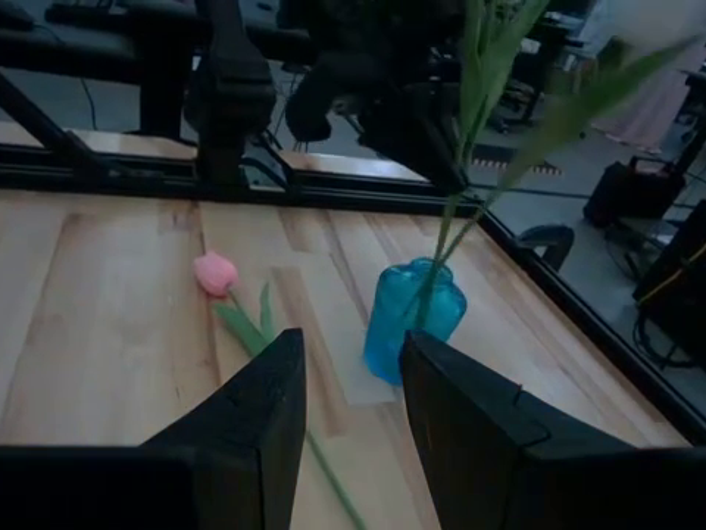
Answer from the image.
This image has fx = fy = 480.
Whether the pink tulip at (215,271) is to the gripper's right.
No
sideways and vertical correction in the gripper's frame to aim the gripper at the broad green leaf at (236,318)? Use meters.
The gripper should go 0.077 meters to the left and 0.127 meters down.
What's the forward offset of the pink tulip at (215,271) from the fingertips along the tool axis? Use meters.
That'd be 0.306 meters.
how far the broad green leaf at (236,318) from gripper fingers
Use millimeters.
308 millimeters away.
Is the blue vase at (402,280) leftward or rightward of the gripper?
Right, I think.
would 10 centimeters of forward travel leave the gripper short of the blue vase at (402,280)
Yes
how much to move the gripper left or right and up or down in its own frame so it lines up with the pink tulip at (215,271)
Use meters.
The in-plane displacement from the gripper axis to the pink tulip at (215,271) amounts to 0.099 meters to the left and 0.099 meters down.
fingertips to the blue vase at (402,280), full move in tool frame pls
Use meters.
The fingertips will meet the blue vase at (402,280) after a gripper-frame move of 0.058 meters to the right, 0.085 meters down and 0.251 meters forward.
